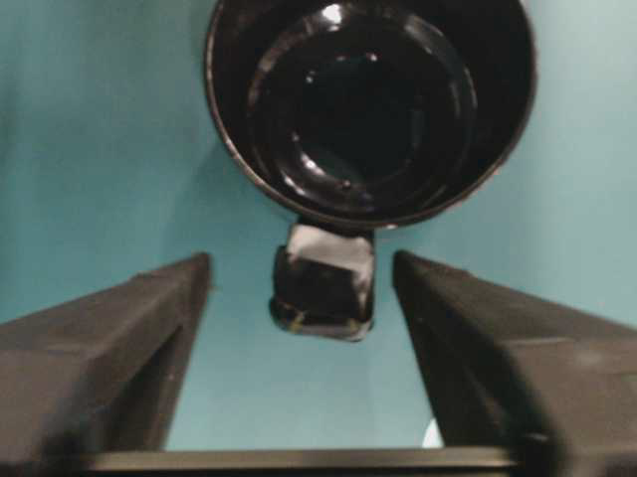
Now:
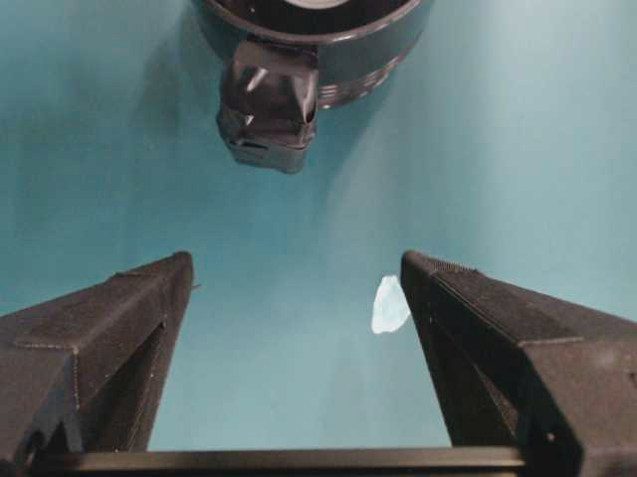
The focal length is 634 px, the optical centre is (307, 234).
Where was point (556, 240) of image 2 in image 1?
hidden
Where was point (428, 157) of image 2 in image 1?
hidden
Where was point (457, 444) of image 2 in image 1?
on the gripper
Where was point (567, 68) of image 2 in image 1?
[630, 188]
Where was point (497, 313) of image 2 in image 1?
on the gripper
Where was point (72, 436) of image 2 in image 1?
on the gripper
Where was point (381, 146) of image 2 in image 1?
hidden
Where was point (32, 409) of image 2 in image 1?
on the gripper
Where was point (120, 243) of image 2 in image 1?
hidden
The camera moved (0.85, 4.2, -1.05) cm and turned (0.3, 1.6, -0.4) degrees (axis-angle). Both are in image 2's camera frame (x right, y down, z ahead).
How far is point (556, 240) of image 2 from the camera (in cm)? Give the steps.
Same point in image 1: hidden, so can't triangulate
Depth by eye ≈ 20.2 cm
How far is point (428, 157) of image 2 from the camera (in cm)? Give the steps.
Same point in image 1: hidden, so can't triangulate
Depth by eye ≈ 20.4 cm
